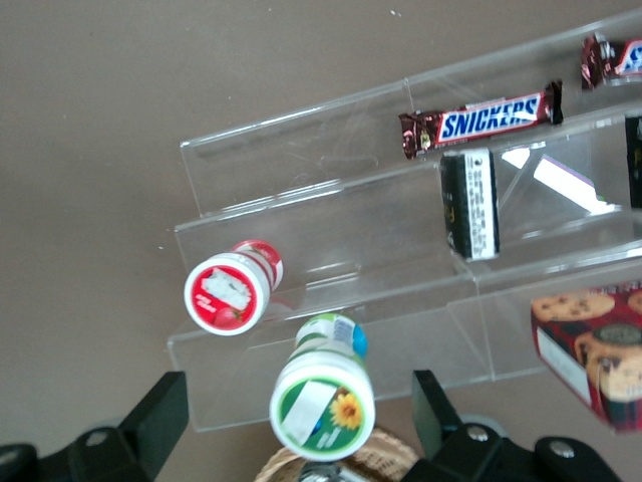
<question>How far does the arm still need to advance before the fingertips are even with the green gum? Measure in cm.</question>
<answer>3.7cm from the fingertips.</answer>
<question>Vertically, in the gripper's view, how far is the green gum from the jaws' center line? Measure in cm.</question>
<answer>Estimate: 3.3cm down.</answer>
<question>how far sideways is the green gum from the tool tip
Measure in cm.</question>
<answer>Estimate: 0.8cm to the right.</answer>
